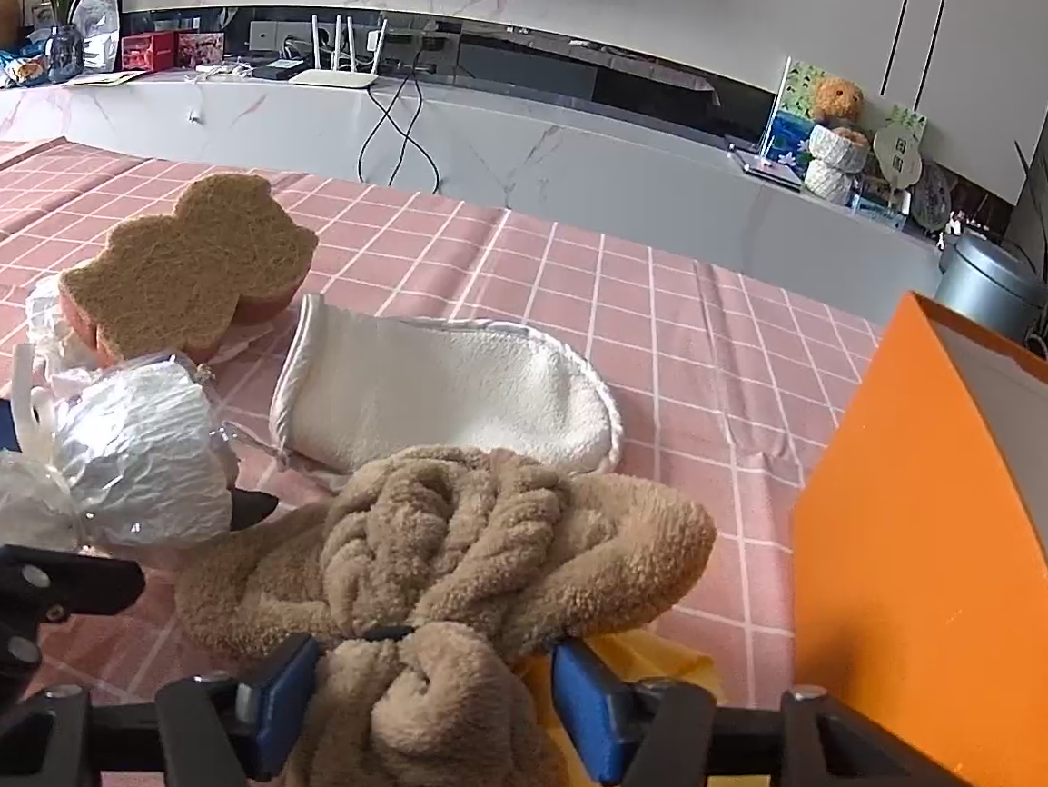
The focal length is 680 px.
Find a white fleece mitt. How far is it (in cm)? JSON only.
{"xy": [449, 403], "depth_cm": 29.1}
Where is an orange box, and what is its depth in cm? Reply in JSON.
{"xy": [930, 558], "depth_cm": 14.3}
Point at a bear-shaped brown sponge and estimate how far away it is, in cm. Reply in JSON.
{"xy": [194, 276], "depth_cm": 27.1}
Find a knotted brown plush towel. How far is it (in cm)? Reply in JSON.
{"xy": [449, 540], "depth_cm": 15.2}
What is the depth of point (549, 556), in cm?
14.7
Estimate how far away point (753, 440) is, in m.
0.306
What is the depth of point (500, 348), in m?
0.318
